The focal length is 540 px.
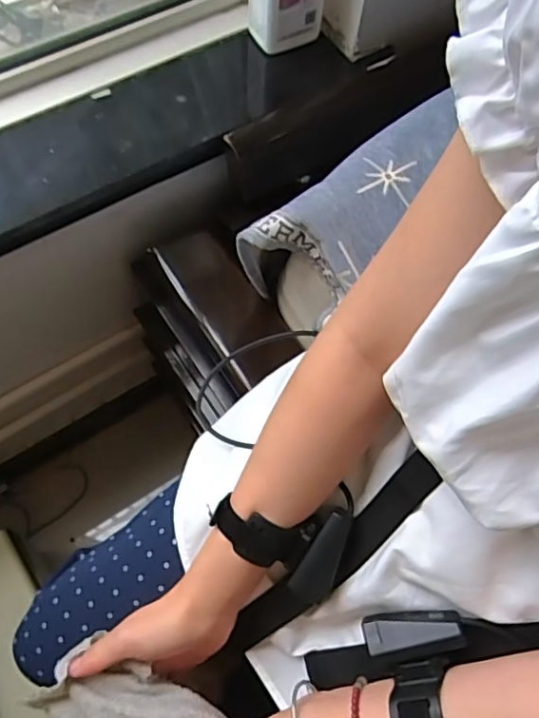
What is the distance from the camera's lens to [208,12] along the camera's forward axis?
691mm

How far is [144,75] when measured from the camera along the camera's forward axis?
673 millimetres

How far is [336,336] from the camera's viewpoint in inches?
13.88

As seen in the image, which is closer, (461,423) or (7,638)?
(461,423)

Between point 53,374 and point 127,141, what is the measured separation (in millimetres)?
412

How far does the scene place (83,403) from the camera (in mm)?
1000

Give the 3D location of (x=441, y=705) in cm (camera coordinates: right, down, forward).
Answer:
(11.4, 23.2, 35.5)

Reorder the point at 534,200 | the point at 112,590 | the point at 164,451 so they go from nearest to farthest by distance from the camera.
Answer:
the point at 534,200, the point at 112,590, the point at 164,451

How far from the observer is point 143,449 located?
118.9 cm

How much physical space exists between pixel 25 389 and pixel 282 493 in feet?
2.05

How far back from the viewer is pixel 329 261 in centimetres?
46.0

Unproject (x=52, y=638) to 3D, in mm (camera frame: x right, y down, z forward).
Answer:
(-198, 256, 482)

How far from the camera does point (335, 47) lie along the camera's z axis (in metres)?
0.70

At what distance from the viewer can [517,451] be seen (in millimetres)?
273

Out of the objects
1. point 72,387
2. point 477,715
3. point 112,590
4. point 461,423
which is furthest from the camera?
point 72,387

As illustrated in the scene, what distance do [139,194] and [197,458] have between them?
32.3 cm

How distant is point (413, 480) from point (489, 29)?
276 mm

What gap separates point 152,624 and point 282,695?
0.14 m

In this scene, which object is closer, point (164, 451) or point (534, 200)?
point (534, 200)

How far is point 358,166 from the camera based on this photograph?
48.3 cm

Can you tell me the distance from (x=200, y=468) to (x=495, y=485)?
27.6 cm

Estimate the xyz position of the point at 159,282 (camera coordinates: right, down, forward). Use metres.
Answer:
(-0.141, -0.095, 0.694)

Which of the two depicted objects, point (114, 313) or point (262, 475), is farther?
point (114, 313)
